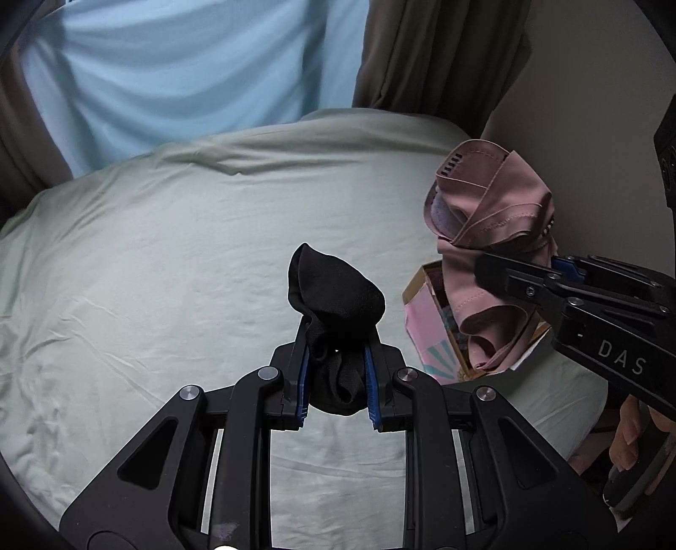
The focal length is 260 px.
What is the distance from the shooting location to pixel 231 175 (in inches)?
20.80

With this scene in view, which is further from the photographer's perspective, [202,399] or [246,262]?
[246,262]

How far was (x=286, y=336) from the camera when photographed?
1.205 ft

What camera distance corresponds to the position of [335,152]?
0.60m

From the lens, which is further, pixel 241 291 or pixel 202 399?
pixel 241 291

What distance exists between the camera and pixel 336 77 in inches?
26.61

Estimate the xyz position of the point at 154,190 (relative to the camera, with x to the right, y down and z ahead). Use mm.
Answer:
(-437, -180, 490)

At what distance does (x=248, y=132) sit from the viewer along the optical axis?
55.8 centimetres

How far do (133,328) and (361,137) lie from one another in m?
0.66

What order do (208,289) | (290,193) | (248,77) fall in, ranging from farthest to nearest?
1. (248,77)
2. (290,193)
3. (208,289)

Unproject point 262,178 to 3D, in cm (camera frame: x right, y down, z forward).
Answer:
(-16.4, -19.3, 53.6)

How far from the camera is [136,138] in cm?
60.4

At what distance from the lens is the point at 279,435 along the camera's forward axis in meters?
0.28

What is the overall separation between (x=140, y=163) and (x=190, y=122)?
23.0 centimetres

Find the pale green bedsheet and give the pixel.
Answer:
[148, 275]

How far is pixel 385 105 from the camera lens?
64.5 cm

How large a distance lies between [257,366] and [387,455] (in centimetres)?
22.5

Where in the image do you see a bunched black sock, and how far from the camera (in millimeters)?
[336,296], 95 millimeters

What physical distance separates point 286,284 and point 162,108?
738 millimetres
